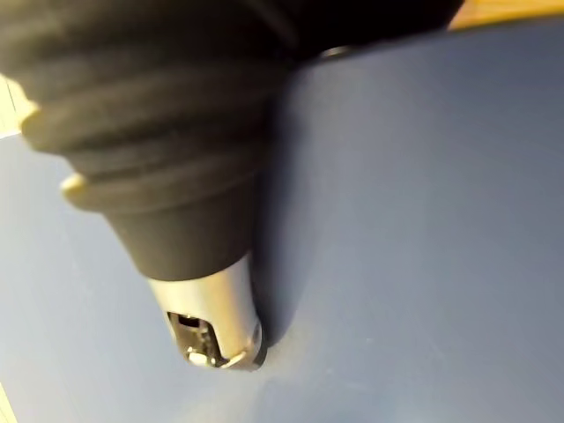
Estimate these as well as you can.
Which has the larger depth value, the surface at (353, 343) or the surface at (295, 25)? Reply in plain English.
the surface at (353, 343)
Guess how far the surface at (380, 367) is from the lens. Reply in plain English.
The surface at (380, 367) sits about 12.1 centimetres away.
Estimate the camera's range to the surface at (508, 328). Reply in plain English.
10.8 centimetres from the camera.
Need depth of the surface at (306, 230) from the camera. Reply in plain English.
Roughly 11.9 centimetres.
